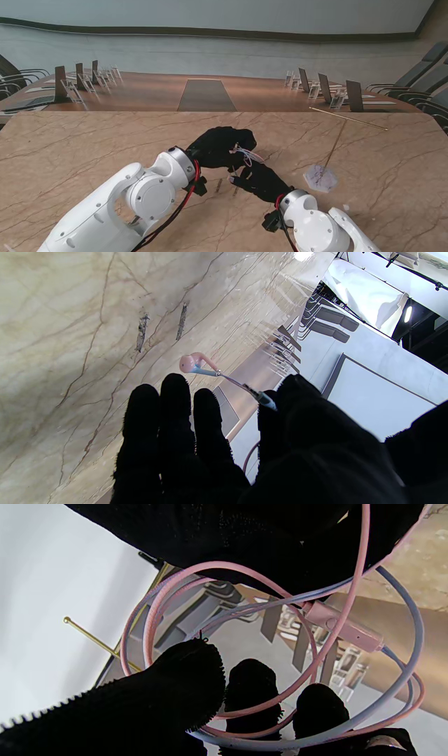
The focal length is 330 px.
Q1. What distance is the spot at [183, 613] from the camera at?
A1. 0.96 metres

Q2. Is the spot at [45, 528] in excess of 3 metres from the lens? True or false?
A2. false

Q3. Say which is more distant from the camera: the spot at [403, 653] or the spot at [19, 526].
A3. the spot at [19, 526]

Q4. Give me the direct distance from the spot at [346, 688] to the spot at [66, 635].
A4. 1.37 metres

